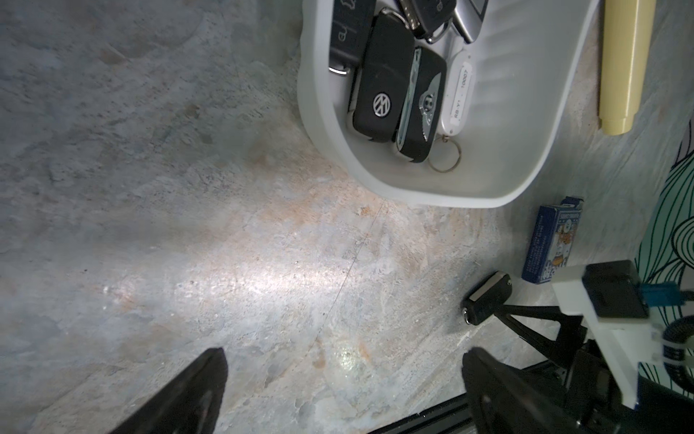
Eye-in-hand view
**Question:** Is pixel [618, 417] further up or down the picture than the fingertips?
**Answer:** down

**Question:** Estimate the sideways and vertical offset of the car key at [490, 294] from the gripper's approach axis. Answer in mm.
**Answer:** right 158 mm, then down 96 mm

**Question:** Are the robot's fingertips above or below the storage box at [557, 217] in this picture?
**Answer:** below

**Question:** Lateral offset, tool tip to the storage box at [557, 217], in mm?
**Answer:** right 246 mm

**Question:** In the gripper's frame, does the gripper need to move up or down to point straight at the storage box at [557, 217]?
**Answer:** down

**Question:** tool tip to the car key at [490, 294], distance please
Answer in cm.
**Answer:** 22.9 cm

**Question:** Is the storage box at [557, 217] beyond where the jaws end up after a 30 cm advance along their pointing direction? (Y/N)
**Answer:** N

